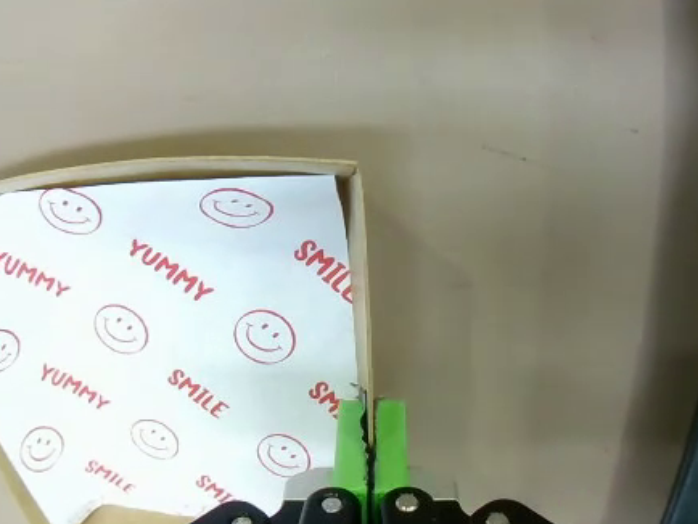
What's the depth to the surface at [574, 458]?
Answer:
0.164 meters
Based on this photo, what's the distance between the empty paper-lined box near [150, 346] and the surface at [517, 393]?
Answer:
0.107 meters
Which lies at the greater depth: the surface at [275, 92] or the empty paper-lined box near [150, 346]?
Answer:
the empty paper-lined box near [150, 346]
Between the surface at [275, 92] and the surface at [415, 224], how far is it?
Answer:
0.048 meters
